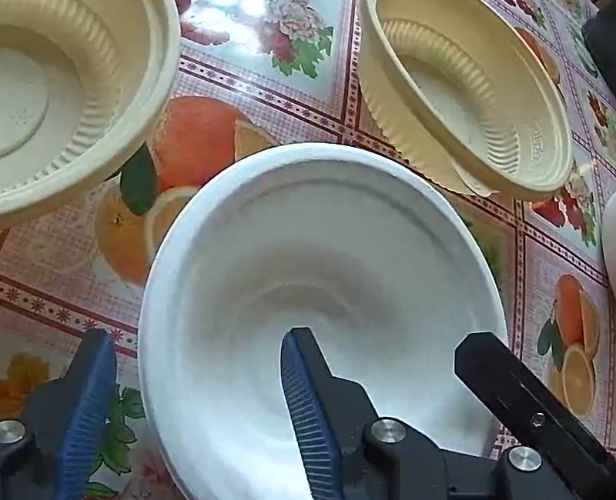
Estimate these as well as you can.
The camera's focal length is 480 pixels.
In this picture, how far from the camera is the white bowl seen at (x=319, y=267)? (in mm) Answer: 170 mm
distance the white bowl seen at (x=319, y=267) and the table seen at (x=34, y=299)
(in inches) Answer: 4 in
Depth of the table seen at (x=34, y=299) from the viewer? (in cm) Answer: 14 cm
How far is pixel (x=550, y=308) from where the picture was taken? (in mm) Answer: 260 mm
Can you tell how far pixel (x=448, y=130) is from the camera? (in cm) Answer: 18 cm
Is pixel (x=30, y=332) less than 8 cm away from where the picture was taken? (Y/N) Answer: N
